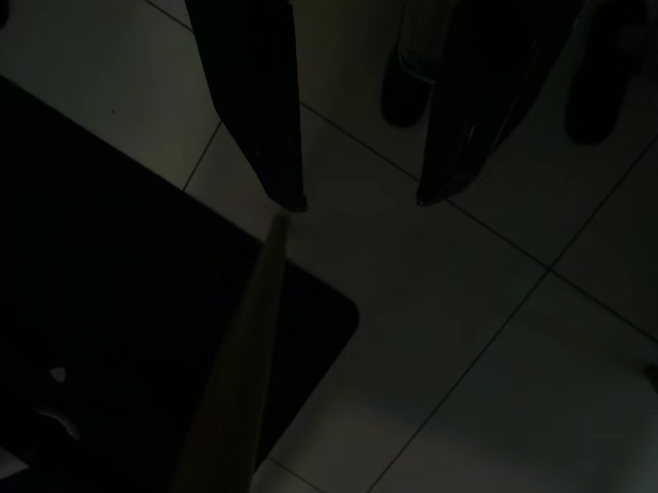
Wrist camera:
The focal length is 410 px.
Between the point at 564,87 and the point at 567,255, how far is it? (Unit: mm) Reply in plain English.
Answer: The point at 567,255 and the point at 564,87 are 267 mm apart.
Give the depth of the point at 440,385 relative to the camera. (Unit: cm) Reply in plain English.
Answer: The point at 440,385 lies at roughly 75.2 cm from the camera.
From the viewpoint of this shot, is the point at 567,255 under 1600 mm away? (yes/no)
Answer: Yes.
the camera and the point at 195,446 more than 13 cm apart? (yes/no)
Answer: Yes.
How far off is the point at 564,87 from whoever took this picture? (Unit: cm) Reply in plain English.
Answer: The estimated depth of the point at 564,87 from the camera is 62.3 cm.
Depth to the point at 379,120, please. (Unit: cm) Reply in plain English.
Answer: The point at 379,120 is at a depth of 66.5 cm.
